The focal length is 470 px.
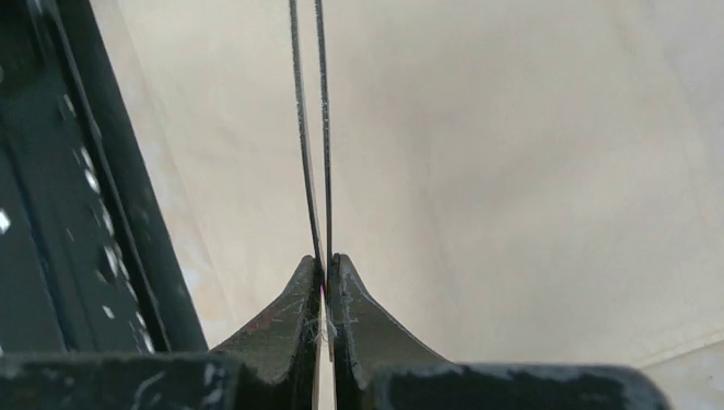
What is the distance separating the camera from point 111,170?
1.100 feet

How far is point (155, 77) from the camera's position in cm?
33.0

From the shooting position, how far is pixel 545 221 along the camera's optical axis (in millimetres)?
279

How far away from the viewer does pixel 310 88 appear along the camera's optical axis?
0.309 m

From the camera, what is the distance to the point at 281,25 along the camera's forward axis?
31.5 cm

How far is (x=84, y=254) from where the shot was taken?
331 millimetres

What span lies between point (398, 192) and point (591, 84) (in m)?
0.128

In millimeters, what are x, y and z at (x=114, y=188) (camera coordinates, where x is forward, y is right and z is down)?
(334, -180, -12)

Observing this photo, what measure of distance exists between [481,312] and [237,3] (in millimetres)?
259

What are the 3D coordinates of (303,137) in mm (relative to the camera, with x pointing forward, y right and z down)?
(308, -39, -44)

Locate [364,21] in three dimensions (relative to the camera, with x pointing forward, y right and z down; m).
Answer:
(0.306, 0.001, -0.119)

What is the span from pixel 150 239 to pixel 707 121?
0.353 metres

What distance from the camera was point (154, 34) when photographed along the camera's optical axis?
13.08 inches

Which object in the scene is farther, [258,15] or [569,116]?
[258,15]

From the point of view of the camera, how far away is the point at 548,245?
27.8cm

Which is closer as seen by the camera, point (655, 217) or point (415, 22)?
point (655, 217)

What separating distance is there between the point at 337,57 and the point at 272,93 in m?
0.049

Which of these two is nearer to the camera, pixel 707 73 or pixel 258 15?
pixel 707 73

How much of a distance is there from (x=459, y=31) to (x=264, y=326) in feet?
0.838

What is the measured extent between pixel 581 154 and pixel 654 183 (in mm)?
41

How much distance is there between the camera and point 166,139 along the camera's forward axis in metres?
0.325
